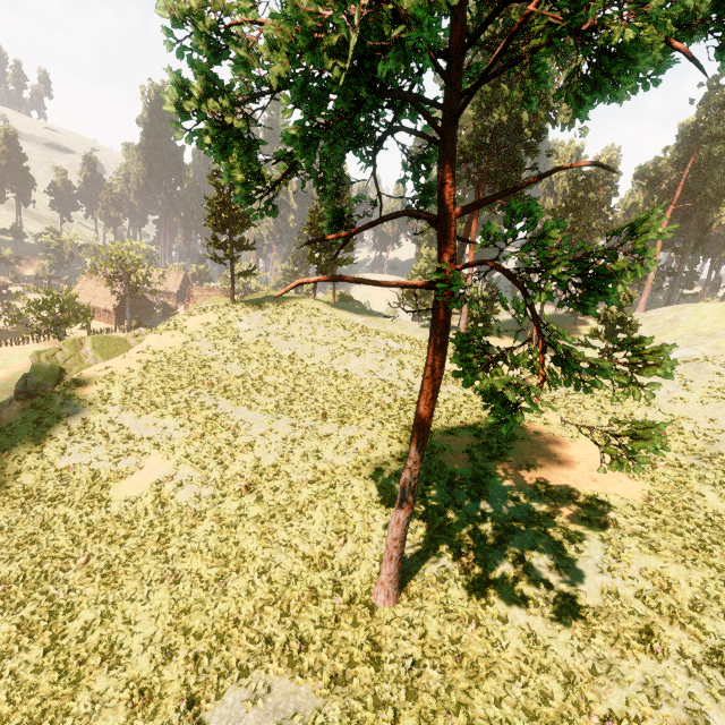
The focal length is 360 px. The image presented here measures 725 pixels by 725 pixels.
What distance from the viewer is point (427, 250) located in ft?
216

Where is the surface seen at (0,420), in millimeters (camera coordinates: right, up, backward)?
(-22839, -3681, -22875)

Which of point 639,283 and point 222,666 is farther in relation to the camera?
point 639,283

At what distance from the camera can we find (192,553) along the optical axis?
14336 millimetres

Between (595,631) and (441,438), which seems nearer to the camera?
(595,631)

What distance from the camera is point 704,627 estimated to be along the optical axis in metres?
9.41

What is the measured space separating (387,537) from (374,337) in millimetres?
27457

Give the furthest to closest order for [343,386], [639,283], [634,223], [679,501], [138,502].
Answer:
[639,283] → [343,386] → [138,502] → [679,501] → [634,223]

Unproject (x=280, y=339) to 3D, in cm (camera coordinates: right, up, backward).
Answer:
(-776, 219, -3425)

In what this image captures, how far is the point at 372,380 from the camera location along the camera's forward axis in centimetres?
2989

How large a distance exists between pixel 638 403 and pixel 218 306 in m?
35.3

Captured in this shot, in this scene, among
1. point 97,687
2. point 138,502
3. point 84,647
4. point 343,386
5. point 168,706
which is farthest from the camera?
point 343,386

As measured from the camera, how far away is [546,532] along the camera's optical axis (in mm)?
13070

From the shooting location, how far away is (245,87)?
6.57 m

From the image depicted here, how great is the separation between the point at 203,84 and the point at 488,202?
17.6ft

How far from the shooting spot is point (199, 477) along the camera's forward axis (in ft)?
59.5

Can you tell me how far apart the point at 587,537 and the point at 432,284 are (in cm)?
1131

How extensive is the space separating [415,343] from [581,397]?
54.5 feet

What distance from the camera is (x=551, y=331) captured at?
567cm

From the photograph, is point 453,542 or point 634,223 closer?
point 634,223

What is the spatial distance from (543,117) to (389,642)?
127ft

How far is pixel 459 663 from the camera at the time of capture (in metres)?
9.77

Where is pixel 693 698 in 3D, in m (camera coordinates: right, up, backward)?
(7.50, -7.60, -8.20)
